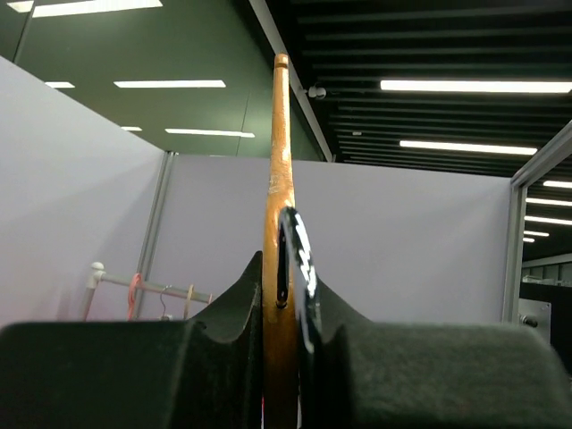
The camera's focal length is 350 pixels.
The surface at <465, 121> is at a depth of 2834 mm.
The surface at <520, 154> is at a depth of 3066 mm.
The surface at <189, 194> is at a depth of 1138 mm.
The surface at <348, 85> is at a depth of 2620 mm.
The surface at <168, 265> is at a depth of 1101 mm.
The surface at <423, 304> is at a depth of 868 mm.
